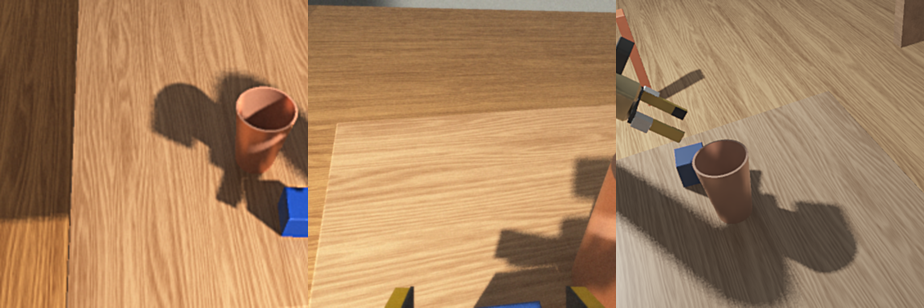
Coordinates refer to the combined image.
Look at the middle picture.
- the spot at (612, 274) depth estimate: 18.1 cm
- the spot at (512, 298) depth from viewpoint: 21.7 cm
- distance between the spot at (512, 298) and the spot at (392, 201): 14.3 cm
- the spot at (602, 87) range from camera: 237.8 cm
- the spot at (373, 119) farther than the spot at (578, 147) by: 134.2 cm
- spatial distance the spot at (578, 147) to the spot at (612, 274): 22.8 cm
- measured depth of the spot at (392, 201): 28.4 cm
